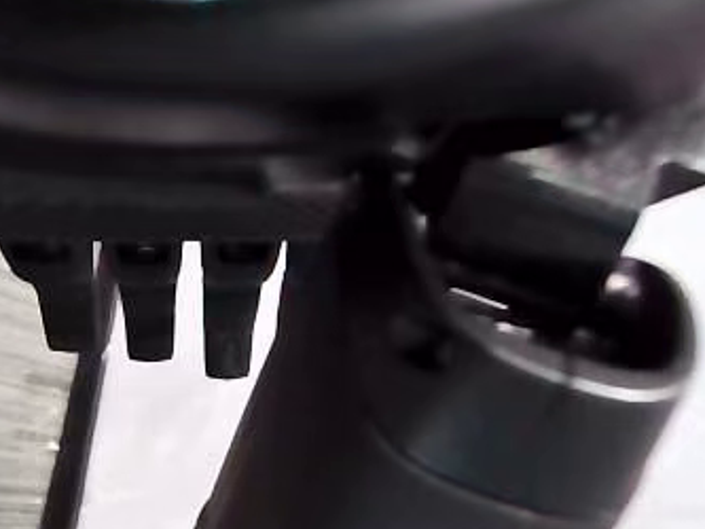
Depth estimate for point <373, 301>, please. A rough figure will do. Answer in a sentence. From the viewpoint of this photo, point <373, 301> is 6 cm away.
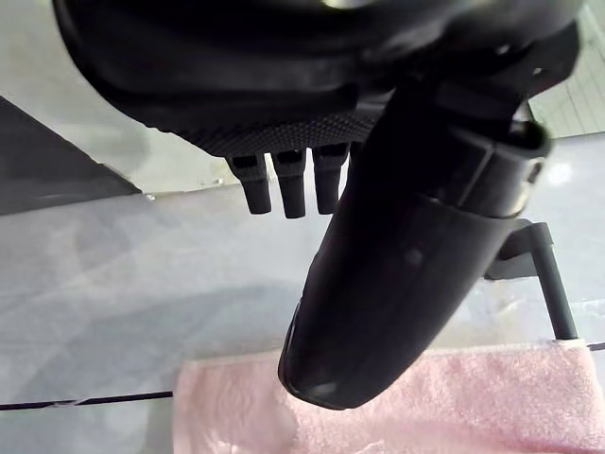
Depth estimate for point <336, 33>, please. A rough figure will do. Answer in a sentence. From the viewpoint of this photo, point <336, 33> is 4 cm away.
